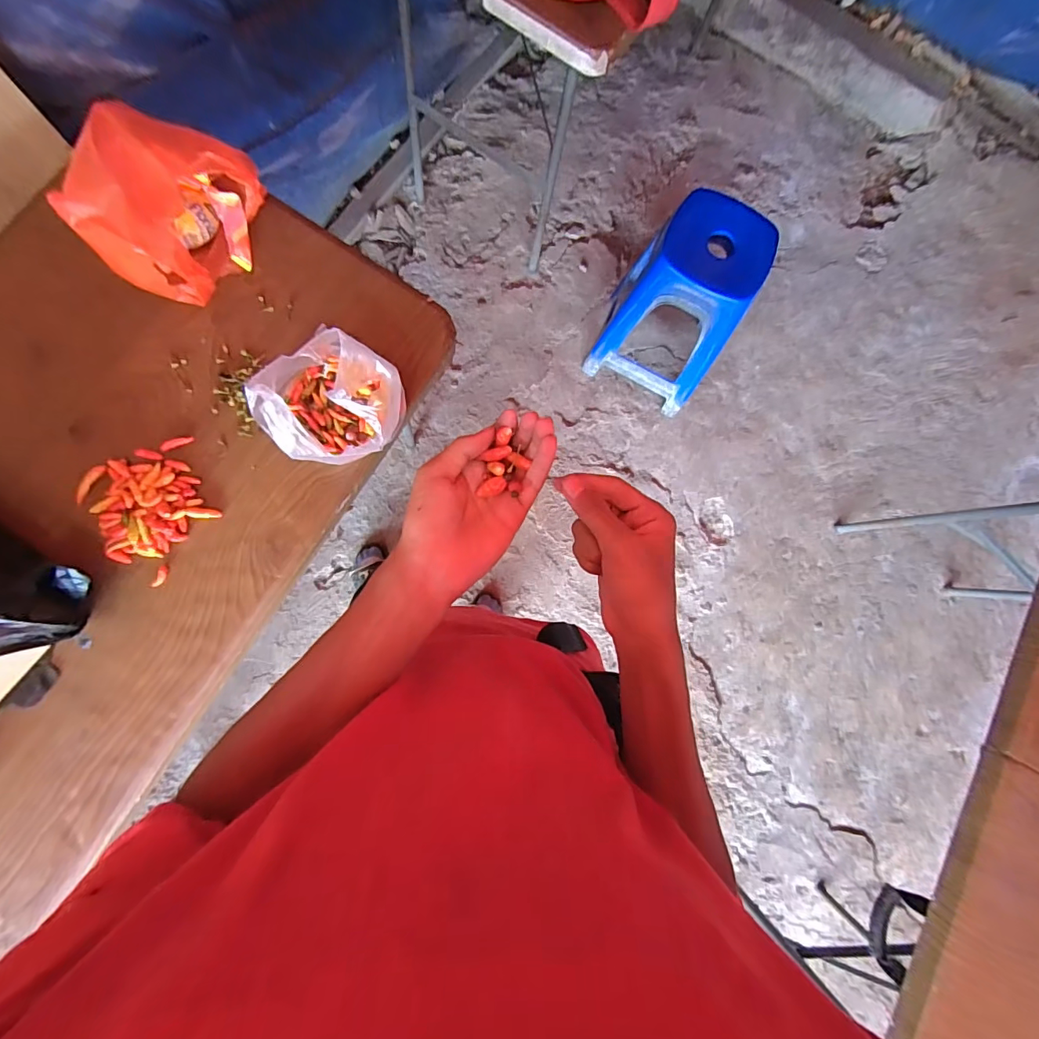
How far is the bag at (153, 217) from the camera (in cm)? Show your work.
Opposite edges: (64, 173), (252, 268)
Physical size: about 28.2 cm
Apparent size = sqrt((252 - 64)^2 + (268 - 173)^2) = 211 px
Focal length: about 480 px
Depth = focal length * physical size / apparent size = 480 * 28.2 / 211 = 64.2 cm
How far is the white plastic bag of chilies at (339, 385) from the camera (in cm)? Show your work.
Opposite edges: (275, 445), (392, 364)
Physical size: about 17.8 cm
Apparent size = sqrt((392 - 275)^2 + (445 - 364)^2) = 142 px
Depth = focal length * physical size / apparent size = 480 * 17.8 / 142 = 60.2 cm
